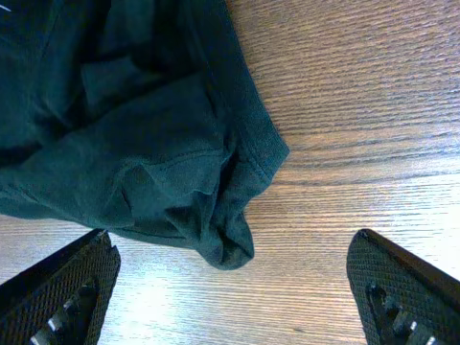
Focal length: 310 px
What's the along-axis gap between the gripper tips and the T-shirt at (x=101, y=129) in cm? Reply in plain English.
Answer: Looks like 11.2 centimetres.
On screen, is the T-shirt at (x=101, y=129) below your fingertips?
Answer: No.
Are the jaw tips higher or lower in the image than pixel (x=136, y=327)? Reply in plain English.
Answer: In the image, the jaw tips appear higher than pixel (x=136, y=327).
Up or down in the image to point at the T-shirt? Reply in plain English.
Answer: Looks like up.
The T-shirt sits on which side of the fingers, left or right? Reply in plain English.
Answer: It's left for the T-shirt.
